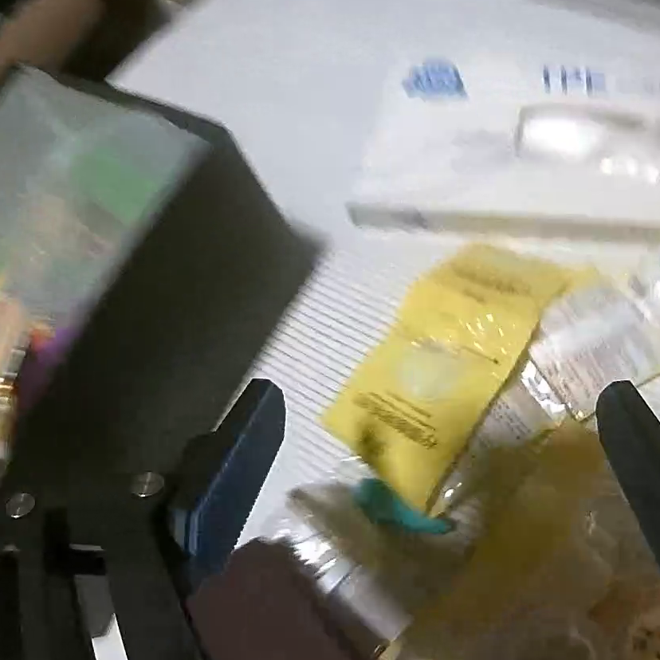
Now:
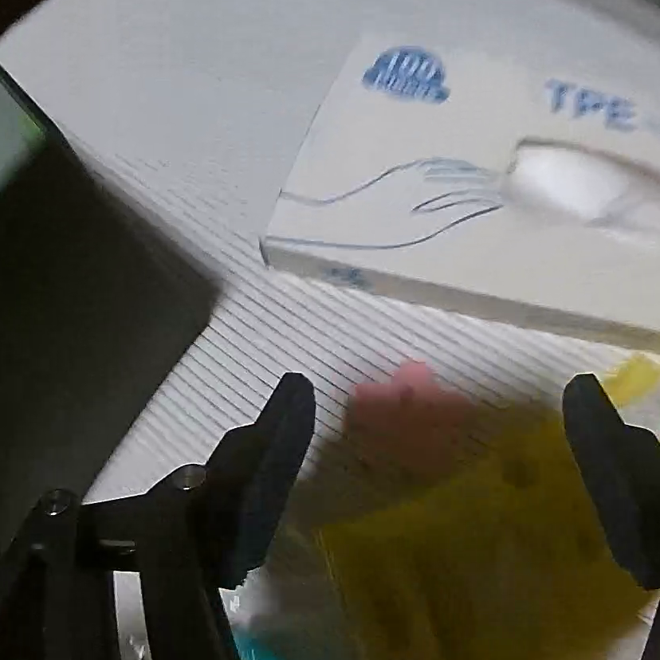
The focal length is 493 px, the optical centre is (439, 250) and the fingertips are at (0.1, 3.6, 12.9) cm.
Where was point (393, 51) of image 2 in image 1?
[419, 63]
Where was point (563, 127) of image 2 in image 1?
[554, 97]
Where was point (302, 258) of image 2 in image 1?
[378, 212]
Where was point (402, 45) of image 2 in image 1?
[425, 58]
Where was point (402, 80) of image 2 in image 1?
[429, 81]
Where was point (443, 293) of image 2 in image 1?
[481, 222]
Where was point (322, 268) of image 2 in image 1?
[393, 216]
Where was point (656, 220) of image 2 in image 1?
[633, 150]
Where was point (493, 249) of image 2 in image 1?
[513, 187]
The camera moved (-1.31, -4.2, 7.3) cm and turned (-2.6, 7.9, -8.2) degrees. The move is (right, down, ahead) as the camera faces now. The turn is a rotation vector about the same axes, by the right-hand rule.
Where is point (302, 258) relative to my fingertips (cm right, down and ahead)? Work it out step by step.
Match in image 1: (378, 212)
Lens distortion: small
With the camera's turn undone = (378, 212) rotated by (2.6, -7.9, 8.2) degrees = (315, 175)
Disparity in y = 175 - 258 = -83 px
Pixels from centre = 175 - 250 = -75 px
Depth = (focal length × move down - pixels from centre × move ahead) / disparity = (493 × (-4.2) - (-75) × 7.3) / (-83) = (-2070.6 - (-547.5)) / (-83) = -1523.1 / (-83) = 18.4 cm
Right of the camera = (x - centre x) × depth / focal length = (302 - 439) × 18.4 / 493 = -5.1 cm
Down from the camera = (y - centre y) × depth / focal length = (258 - 250) × 18.4 / 493 = 0.3 cm
Offset = (right, down, depth) - fingertips = (-5.1, 0.3, 18.4) - (0.1, 3.6, 12.9) = (-5.2, -3.3, 5.5) cm
Is that point where the fingertips would close? no
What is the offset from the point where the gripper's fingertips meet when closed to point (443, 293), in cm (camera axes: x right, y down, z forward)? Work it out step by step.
Match in image 1: (481, 222)
Lens distortion: small
With the camera's turn undone = (481, 222) rotated by (2.6, -7.9, 8.2) degrees = (418, 201)
Disparity in y = 201 - 293 = -92 px
Pixels from centre = 201 - 250 = -49 px
Depth = (focal length × move down - pixels from centre × move ahead) / disparity = (493 × (-4.2) - (-49) × 7.3) / (-92) = (-2070.6 - (-357.7)) / (-92) = -1712.9 / (-92) = 18.6 cm
Right of the camera = (x - centre x) × depth / focal length = (443 - 439) × 18.6 / 493 = 0.2 cm
Down from the camera = (y - centre y) × depth / focal length = (293 - 250) × 18.6 / 493 = 1.6 cm
Offset = (right, down, depth) - fingertips = (0.2, 1.6, 18.6) - (0.1, 3.6, 12.9) = (0.1, -2.0, 5.7) cm
Is that point where the fingertips would close? no
